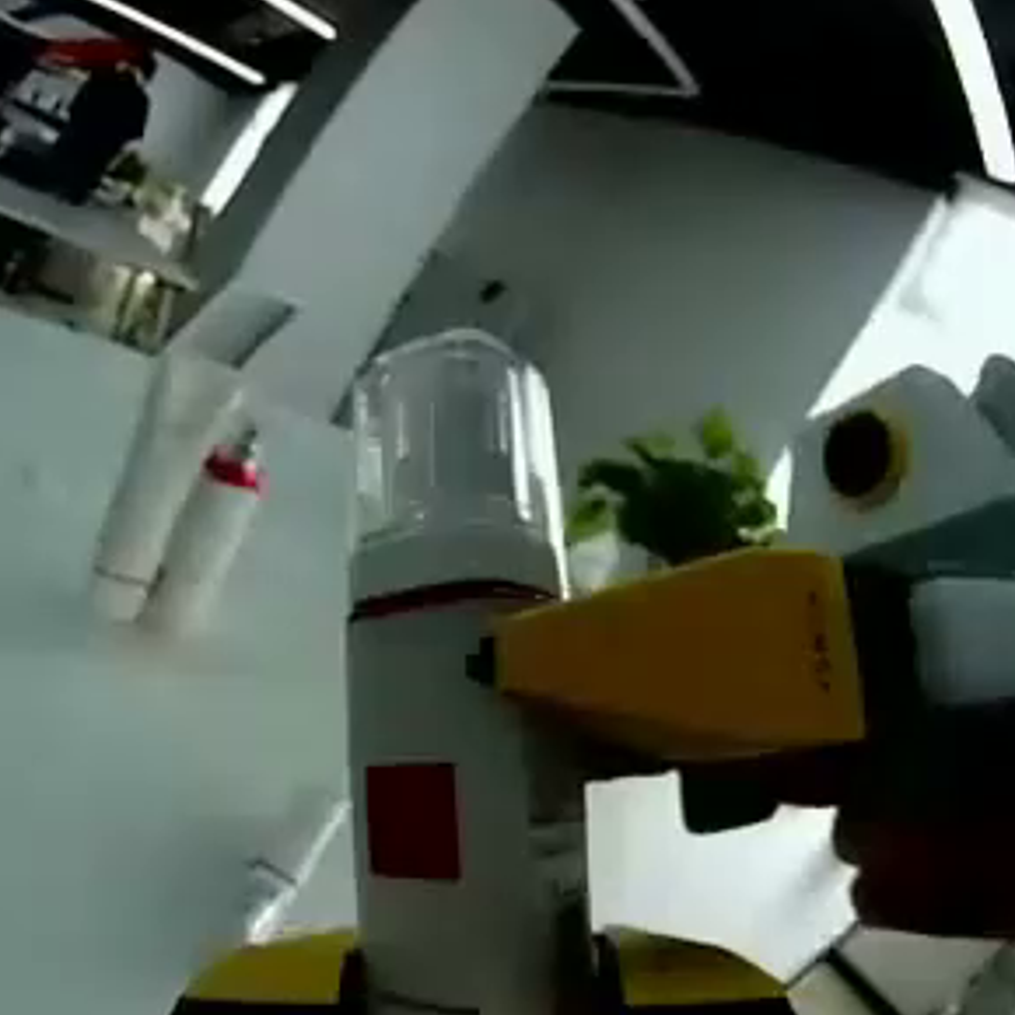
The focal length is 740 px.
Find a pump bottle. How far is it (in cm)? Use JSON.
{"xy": [453, 810], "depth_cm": 8.6}
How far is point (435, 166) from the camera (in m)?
2.713
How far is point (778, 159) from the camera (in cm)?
259.9
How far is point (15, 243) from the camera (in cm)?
303.6
